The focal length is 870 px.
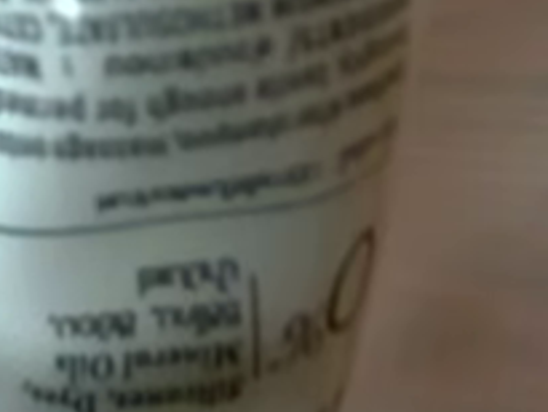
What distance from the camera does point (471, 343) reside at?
1.332 feet

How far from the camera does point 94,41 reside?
49 mm

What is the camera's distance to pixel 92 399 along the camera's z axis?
0.061 m

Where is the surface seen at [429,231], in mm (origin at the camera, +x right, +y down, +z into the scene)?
(70, 10, 413)

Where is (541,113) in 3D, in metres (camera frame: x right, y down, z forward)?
(0.120, -0.043, 0.407)

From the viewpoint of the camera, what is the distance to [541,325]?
400 millimetres

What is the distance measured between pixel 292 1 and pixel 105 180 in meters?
0.016

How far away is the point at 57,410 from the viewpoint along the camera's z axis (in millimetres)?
62

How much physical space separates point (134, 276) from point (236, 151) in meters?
0.011

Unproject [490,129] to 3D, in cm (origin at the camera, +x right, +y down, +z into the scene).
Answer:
(9.8, -3.6, 41.1)

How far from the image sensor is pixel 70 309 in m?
0.058

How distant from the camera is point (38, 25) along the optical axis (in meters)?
0.049

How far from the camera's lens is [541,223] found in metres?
0.404

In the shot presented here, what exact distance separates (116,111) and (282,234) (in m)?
0.016

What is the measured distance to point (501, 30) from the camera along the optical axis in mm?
413

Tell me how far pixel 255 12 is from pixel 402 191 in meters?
0.370
